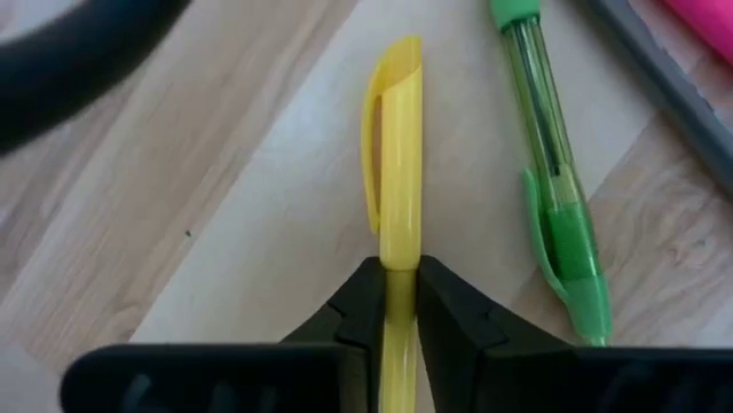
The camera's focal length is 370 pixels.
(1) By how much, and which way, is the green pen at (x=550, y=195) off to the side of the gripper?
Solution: 3.6 centimeters to the right
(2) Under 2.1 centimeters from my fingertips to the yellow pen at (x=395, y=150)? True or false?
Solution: false
